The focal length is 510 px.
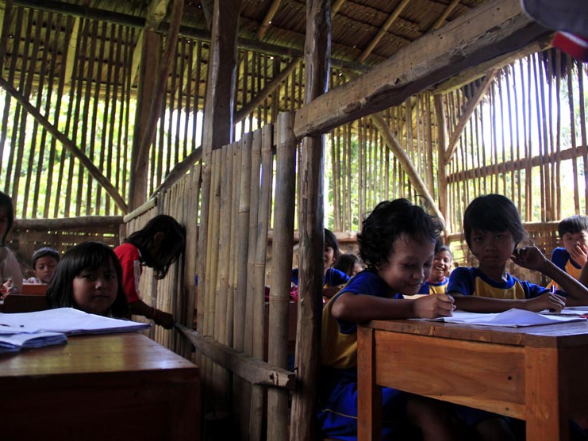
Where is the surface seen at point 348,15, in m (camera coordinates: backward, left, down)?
(-7.27, -0.78, -2.91)

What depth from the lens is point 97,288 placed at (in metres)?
2.21

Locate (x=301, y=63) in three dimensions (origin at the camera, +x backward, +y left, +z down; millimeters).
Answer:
(-7521, -115, -2309)

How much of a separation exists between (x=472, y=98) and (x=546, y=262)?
620cm

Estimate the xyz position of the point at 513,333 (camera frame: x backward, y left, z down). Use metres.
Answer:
(-1.23, -0.53, 0.27)

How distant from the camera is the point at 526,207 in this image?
279 inches

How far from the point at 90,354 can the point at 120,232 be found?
5.67 meters

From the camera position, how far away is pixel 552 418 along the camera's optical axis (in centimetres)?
114

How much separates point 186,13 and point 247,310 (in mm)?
5233

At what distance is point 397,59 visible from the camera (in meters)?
1.73

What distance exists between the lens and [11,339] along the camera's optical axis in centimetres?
104

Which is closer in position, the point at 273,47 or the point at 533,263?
the point at 533,263

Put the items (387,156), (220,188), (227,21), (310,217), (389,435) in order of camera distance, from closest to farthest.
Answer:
(389,435) → (310,217) → (220,188) → (227,21) → (387,156)

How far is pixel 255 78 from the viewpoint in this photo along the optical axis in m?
7.24

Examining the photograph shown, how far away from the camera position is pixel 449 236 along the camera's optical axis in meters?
8.14

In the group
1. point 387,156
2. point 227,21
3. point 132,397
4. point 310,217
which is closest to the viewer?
point 132,397

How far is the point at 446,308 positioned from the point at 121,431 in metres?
1.08

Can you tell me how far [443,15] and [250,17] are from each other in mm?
2825

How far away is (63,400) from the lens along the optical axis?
792mm

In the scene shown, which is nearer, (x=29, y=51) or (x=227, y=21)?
(x=227, y=21)

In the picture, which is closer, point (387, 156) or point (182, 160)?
point (182, 160)

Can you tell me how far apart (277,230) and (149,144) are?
4.26 metres

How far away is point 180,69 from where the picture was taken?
6.66 meters
